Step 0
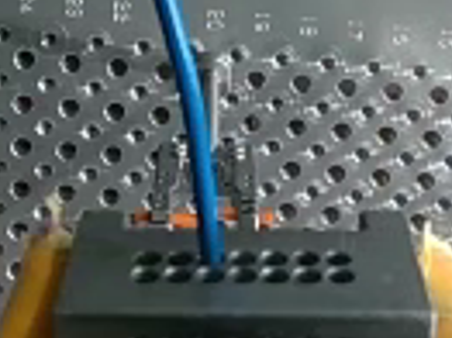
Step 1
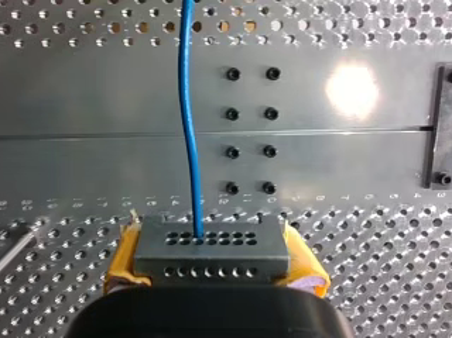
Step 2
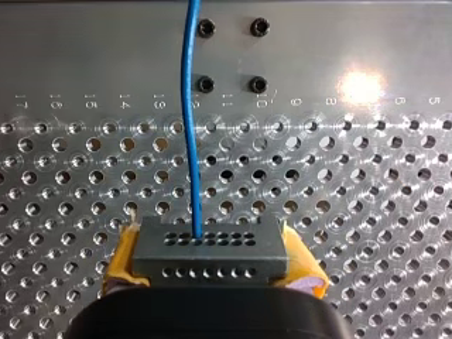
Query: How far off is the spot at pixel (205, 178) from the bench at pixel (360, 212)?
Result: 3.9 in.
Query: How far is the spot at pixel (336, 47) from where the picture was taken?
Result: 9.7 in.
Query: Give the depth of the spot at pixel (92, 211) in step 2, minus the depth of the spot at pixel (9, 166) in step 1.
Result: -2.7 in.
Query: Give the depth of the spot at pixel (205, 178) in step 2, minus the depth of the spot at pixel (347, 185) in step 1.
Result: -3.7 in.
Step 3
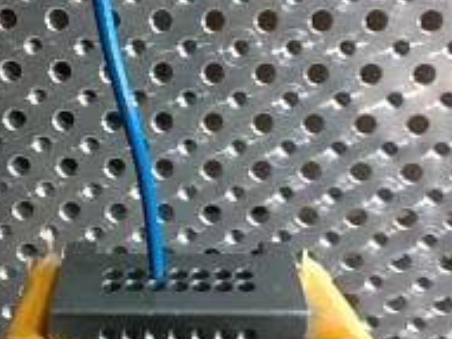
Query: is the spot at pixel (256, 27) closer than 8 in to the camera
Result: No.
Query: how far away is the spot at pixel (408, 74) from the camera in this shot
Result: 11.1 in.
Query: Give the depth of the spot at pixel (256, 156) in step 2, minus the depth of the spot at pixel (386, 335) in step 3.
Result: -2.5 in.
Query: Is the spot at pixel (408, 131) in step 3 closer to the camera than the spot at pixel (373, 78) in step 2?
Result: No.
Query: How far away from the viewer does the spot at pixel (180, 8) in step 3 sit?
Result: 10.6 in.
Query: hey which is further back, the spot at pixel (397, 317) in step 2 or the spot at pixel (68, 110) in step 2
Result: The spot at pixel (397, 317) in step 2.
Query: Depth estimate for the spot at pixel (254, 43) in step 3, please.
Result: 10.9 in.
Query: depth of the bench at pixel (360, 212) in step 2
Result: 10.7 in.
